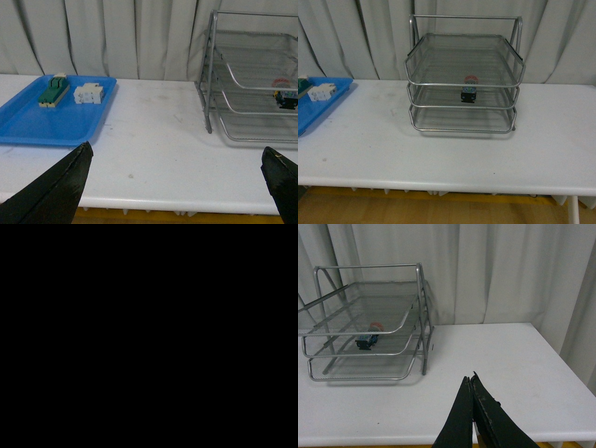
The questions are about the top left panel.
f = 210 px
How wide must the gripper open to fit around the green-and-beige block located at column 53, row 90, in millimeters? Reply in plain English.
The true width of the green-and-beige block located at column 53, row 90 is 59 mm.
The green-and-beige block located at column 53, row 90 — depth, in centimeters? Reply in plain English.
The depth of the green-and-beige block located at column 53, row 90 is 62.0 cm.
